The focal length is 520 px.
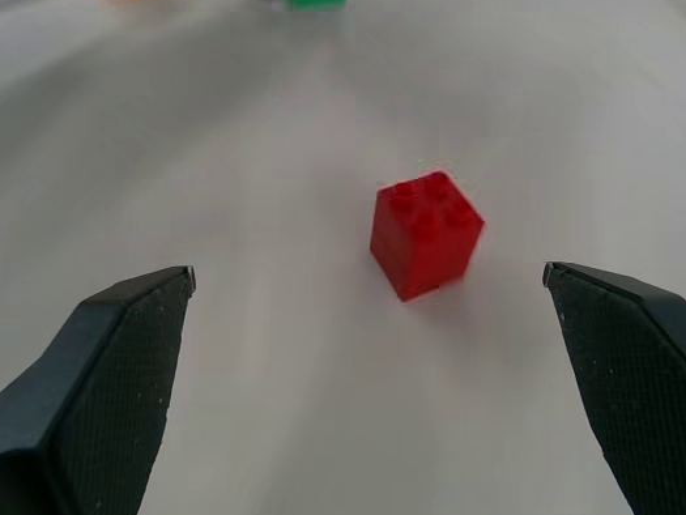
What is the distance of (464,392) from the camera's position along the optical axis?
0.609ft

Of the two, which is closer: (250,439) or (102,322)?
(102,322)

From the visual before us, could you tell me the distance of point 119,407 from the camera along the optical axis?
6.9 centimetres

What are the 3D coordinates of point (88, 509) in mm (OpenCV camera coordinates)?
(-30, 29, 61)

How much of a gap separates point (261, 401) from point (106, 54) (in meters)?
0.241

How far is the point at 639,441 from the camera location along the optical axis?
0.237ft

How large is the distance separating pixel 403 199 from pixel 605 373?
0.386ft

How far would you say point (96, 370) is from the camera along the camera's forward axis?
0.063m

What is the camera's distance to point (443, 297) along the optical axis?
0.700ft

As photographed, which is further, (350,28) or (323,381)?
(350,28)

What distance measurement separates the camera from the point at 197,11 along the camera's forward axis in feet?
1.123

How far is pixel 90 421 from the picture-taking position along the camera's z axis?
0.202 ft

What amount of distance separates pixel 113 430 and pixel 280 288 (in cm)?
14.9

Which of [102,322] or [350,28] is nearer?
[102,322]

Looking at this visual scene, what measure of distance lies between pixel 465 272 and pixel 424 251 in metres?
0.043

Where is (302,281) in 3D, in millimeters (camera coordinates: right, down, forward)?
(-17, 10, 217)

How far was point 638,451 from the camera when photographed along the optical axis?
0.073 meters

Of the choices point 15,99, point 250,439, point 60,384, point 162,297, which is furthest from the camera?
point 15,99

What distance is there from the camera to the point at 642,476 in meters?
0.072

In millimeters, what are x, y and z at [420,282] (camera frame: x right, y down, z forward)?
(30, 10, 202)

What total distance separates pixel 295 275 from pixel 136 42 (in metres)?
0.203

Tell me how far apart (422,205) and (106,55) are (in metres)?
0.230

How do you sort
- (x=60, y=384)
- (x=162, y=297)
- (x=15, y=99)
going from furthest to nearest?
(x=15, y=99) > (x=162, y=297) > (x=60, y=384)
